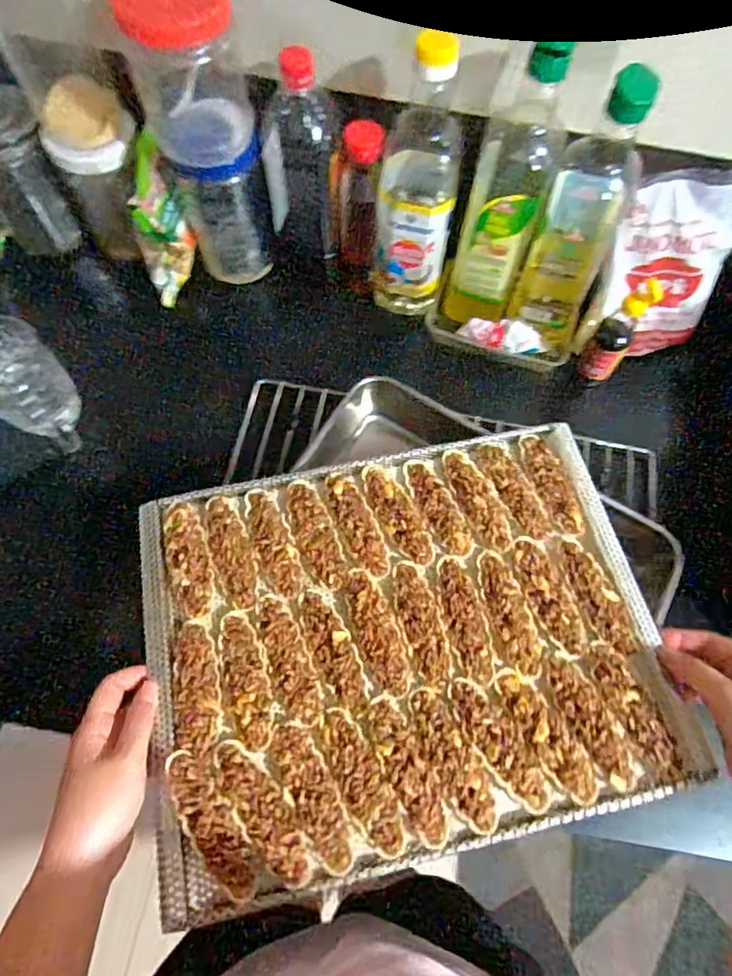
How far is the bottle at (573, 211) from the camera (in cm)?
54.9
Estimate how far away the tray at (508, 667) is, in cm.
44.6
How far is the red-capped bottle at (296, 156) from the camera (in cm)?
58.3
